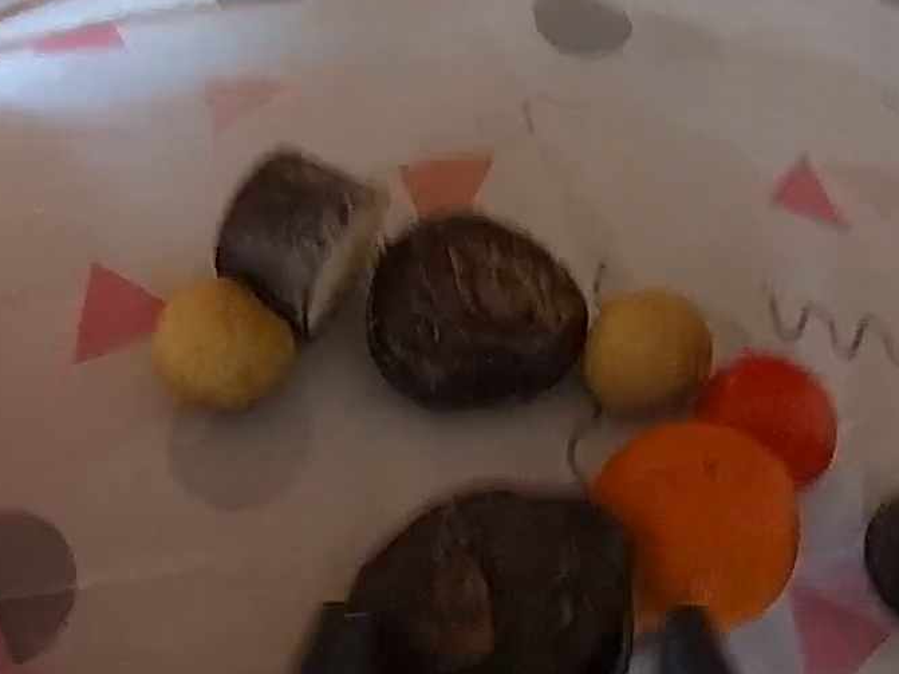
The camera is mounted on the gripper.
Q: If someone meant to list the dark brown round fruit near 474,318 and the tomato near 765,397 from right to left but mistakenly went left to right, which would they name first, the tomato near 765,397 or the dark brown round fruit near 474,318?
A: the dark brown round fruit
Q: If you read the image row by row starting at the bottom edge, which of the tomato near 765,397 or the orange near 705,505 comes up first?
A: the orange
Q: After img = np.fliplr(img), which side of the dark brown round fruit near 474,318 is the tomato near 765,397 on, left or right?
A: left
